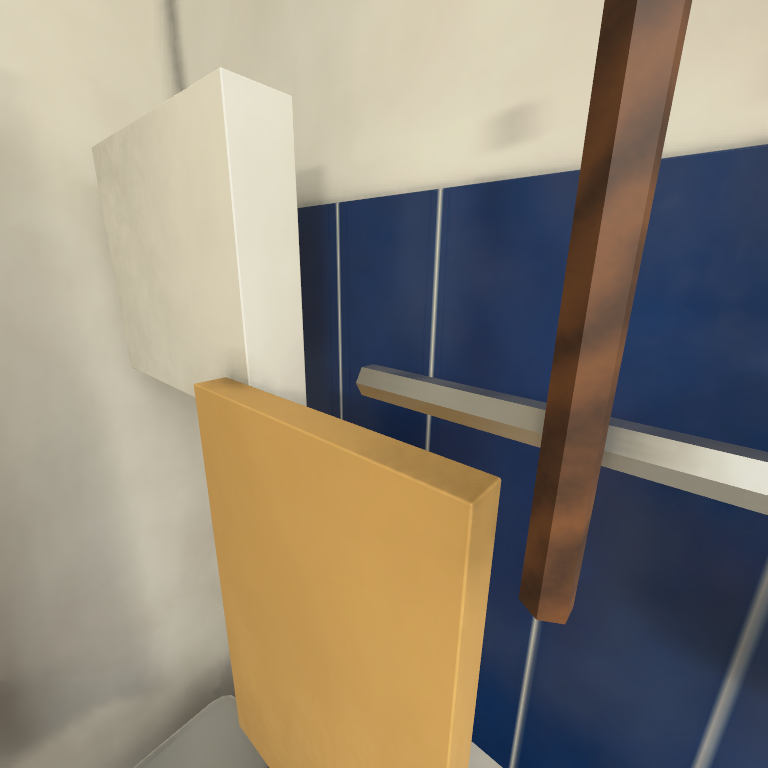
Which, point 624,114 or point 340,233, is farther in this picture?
point 340,233

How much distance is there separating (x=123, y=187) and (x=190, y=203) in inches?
7.99

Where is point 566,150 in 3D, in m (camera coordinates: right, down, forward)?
(0.178, -0.228, 0.376)

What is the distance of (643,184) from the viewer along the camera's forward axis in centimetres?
11.9

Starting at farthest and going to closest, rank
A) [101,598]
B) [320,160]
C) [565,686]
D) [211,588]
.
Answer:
[211,588] → [101,598] → [320,160] → [565,686]

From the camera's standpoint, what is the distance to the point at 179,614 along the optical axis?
1033 millimetres

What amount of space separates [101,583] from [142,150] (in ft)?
2.96

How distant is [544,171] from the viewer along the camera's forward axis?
39.3 cm

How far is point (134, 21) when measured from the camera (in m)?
0.72

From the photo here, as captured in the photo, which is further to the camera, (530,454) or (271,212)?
(530,454)

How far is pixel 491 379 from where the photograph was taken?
47.0cm

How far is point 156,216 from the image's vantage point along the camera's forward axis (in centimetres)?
49.7

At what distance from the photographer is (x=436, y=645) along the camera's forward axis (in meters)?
0.26

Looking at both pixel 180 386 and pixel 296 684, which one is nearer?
pixel 296 684

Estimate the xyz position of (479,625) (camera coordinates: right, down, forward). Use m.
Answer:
(0.068, 0.171, 0.273)

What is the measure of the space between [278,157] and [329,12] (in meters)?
0.29

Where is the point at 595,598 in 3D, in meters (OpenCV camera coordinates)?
(0.243, 0.246, 0.443)

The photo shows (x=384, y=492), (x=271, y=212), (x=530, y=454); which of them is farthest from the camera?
(x=530, y=454)

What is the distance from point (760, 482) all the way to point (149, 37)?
1097 mm

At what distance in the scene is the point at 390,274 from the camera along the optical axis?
536mm

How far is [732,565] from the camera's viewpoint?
0.35 meters

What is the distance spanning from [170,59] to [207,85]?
1.999 ft

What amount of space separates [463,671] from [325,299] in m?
0.52
